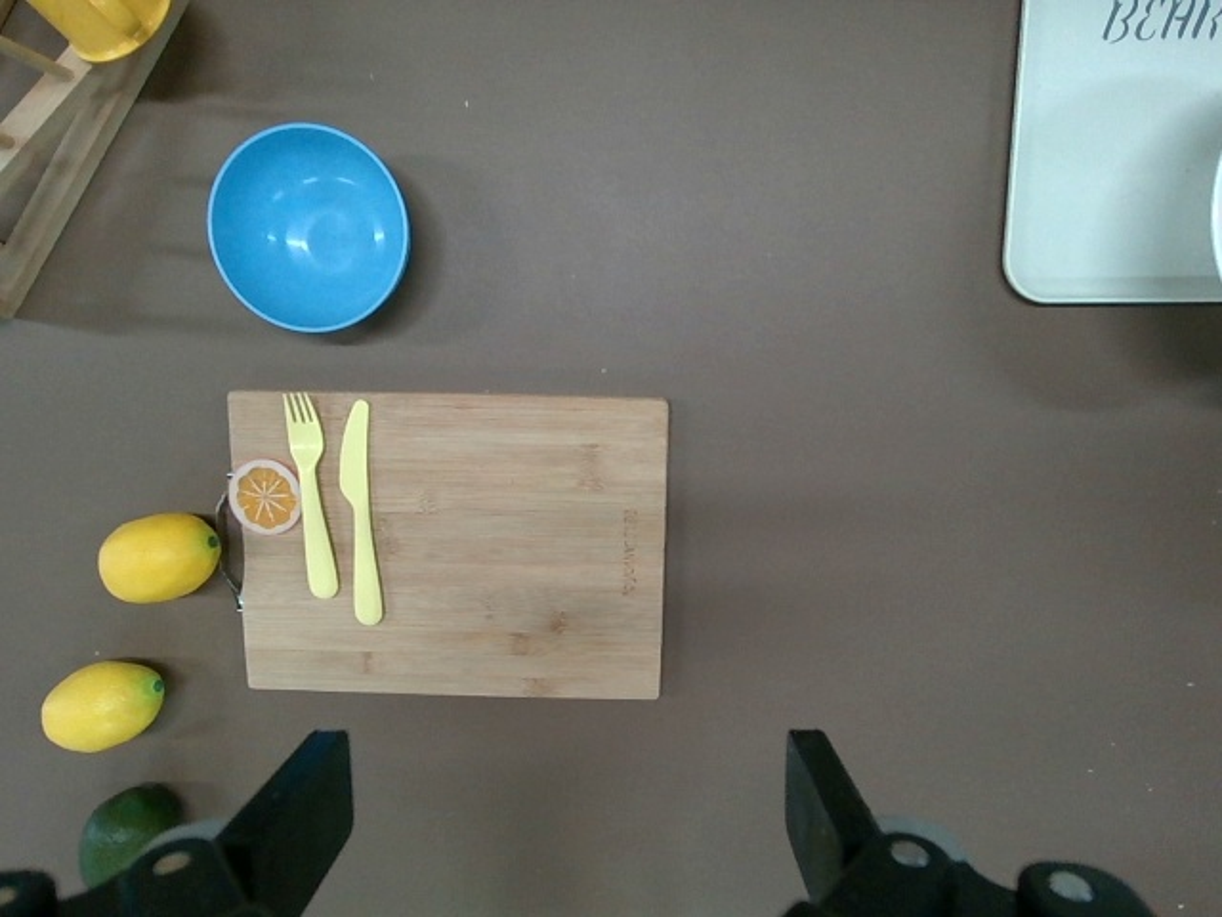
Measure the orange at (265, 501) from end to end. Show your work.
Actual size ≈ 5.7 cm
Endpoints: (265, 459), (265, 533)
Size in pixels = 533 − 459 = 74 px
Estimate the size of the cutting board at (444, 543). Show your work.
Actual size ≈ 32.2 cm
Endpoints: (243, 539), (663, 549)
Size in pixels = √((663 − 243)² + (549 − 539)²) = 420 px
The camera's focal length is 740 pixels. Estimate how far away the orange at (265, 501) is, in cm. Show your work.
Distance from the camera = focal length × actual size ÷ size in pixels = 740 × 5.7 ÷ 74 = 57.0 cm
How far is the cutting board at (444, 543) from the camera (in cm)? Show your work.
Distance from the camera = focal length × actual size ÷ size in pixels = 740 × 32.2 ÷ 420 = 56.7 cm
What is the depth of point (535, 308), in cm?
54.9
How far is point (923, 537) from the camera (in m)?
0.57
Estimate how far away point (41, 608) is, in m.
0.59
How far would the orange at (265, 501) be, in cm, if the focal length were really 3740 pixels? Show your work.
Distance from the camera = focal length × actual size ÷ size in pixels = 3740 × 5.7 ÷ 74 = 288.1 cm
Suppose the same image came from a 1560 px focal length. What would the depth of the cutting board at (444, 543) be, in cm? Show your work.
Distance from the camera = focal length × actual size ÷ size in pixels = 1560 × 32.2 ÷ 420 = 119.6 cm
